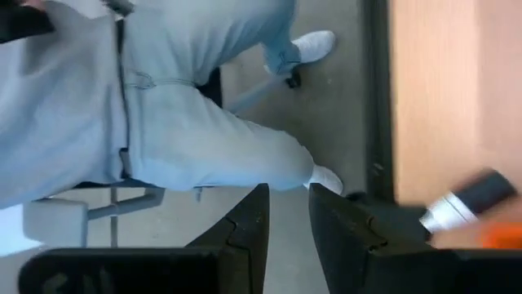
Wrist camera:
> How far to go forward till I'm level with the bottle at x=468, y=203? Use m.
0.026 meters
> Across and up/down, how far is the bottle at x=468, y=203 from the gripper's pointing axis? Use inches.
right by 4.0 inches, then down by 0.9 inches
